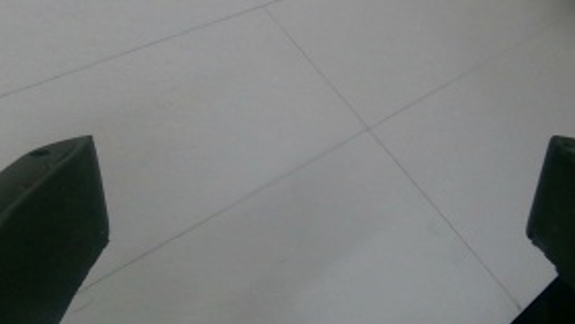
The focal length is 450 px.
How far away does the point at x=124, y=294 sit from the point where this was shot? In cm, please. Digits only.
15.9
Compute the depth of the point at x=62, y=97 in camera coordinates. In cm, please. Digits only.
19.6
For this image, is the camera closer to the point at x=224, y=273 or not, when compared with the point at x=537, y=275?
Yep.
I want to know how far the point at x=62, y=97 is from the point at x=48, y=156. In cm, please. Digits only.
13.3
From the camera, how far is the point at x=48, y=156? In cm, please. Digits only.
7.8
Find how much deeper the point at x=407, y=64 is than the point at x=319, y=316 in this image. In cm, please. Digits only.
8.3
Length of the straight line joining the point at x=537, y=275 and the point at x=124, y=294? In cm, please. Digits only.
18.0
